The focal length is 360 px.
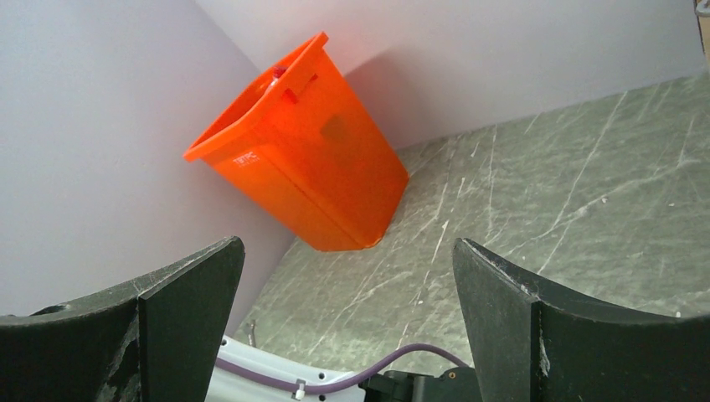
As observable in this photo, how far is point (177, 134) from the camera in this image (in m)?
0.870

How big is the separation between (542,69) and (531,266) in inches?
15.37

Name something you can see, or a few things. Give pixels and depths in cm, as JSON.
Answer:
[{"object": "bin", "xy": [301, 151], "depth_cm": 66.0}]

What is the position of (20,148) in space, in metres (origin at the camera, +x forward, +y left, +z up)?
(0.672, 0.638, 0.095)

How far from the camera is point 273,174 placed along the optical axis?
2.232ft

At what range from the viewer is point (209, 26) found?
37.39 inches

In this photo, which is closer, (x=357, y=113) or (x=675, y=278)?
(x=675, y=278)

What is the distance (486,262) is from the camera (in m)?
0.109

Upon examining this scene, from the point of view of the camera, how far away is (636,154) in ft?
1.769

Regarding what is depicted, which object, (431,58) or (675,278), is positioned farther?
(431,58)

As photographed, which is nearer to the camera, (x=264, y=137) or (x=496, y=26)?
(x=264, y=137)

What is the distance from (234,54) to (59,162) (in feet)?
1.622

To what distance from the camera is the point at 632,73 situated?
0.615 metres

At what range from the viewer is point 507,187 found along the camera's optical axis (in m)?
0.661

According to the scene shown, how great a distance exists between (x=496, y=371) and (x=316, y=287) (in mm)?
745

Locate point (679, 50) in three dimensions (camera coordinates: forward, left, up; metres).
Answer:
(0.561, -0.496, 0.232)

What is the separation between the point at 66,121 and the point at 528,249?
0.896m

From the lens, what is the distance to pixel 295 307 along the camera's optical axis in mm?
816
